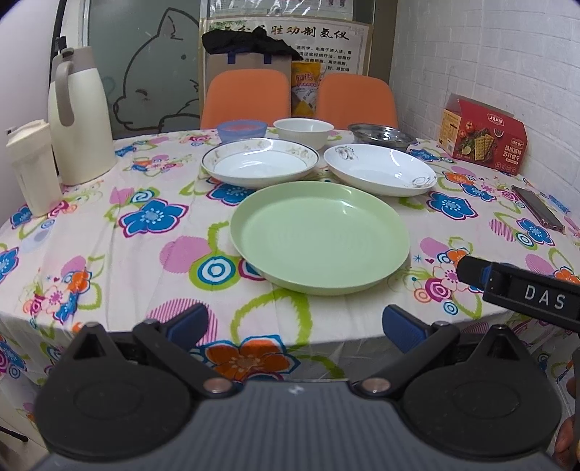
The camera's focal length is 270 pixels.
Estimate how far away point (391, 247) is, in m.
0.270
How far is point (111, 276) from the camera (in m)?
0.211
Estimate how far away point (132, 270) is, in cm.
22.0
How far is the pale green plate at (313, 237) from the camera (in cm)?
26.5
